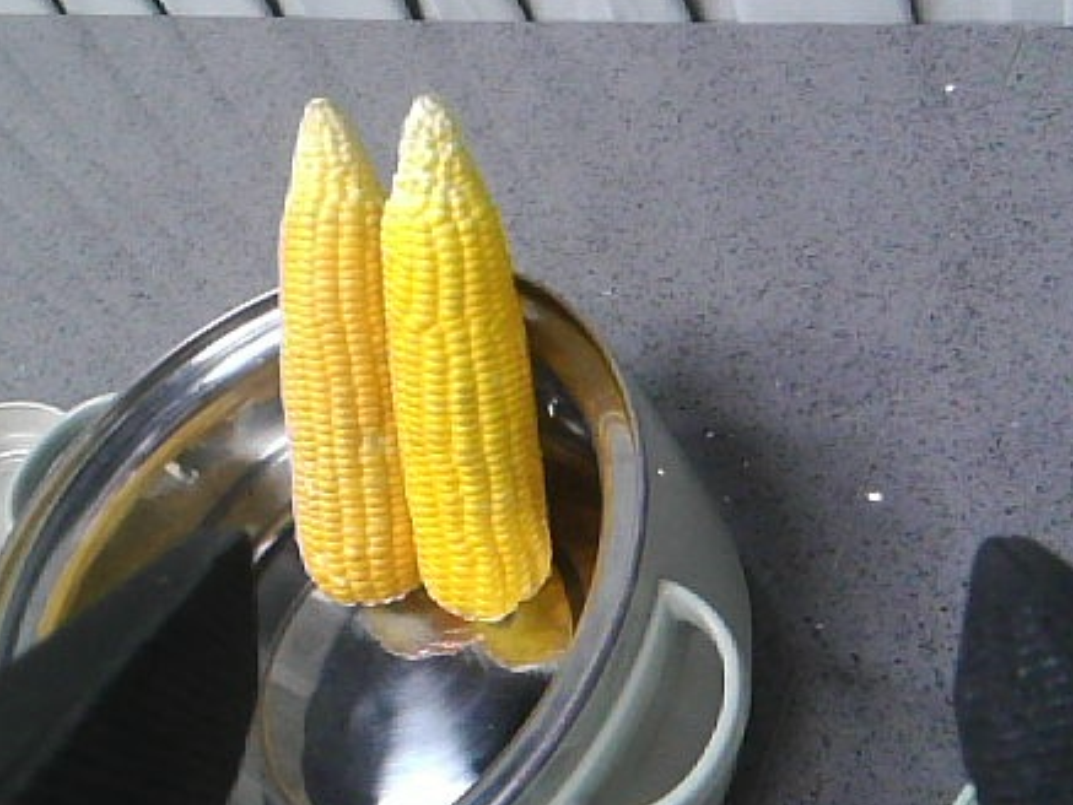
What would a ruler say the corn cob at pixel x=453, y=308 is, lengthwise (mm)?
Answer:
I'd put the corn cob at pixel x=453, y=308 at 177 mm.
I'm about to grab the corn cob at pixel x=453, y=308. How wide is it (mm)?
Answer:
44 mm
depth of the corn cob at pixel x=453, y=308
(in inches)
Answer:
I'd estimate 14.7 in.
